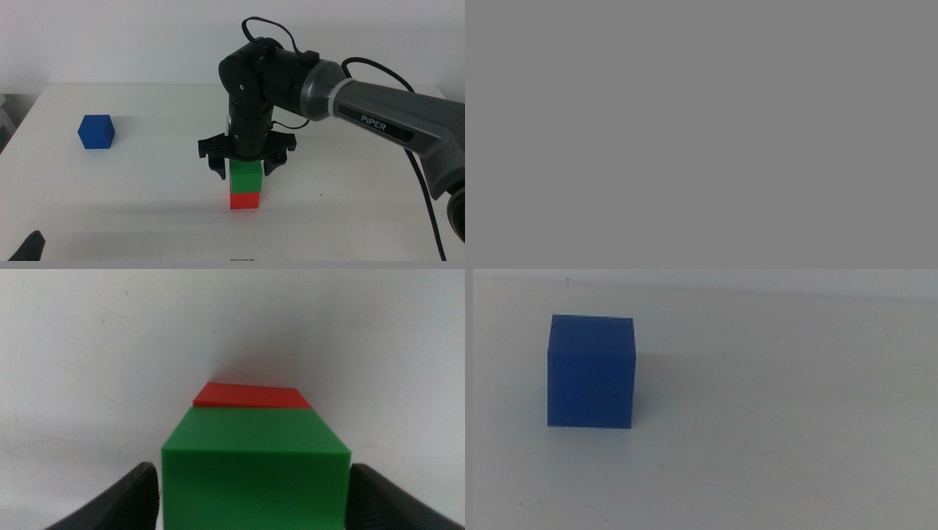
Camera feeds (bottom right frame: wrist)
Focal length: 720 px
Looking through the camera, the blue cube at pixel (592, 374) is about 41.3 cm away.
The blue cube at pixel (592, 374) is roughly 5.0 cm across.
